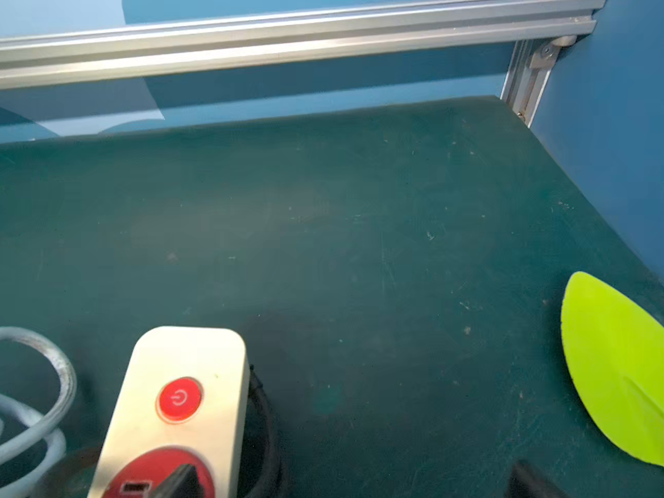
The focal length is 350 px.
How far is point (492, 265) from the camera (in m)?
0.259
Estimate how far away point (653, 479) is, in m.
0.173
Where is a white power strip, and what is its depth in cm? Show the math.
Pixel: (178, 417)
Edge pixels: (110, 422), (242, 438)
Size in the image = sqrt((242 - 110)^2 + (438 - 422)^2) = 133 px
True size: about 4.9 cm
Depth = focal length * true size / size in the image = 350 * 4.9 / 133 = 12.9 cm
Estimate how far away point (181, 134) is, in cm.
37.5
